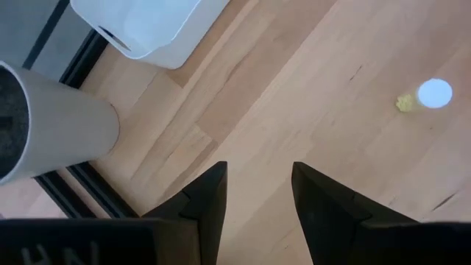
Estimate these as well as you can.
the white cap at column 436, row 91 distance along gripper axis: 119 mm
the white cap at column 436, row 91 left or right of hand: Right
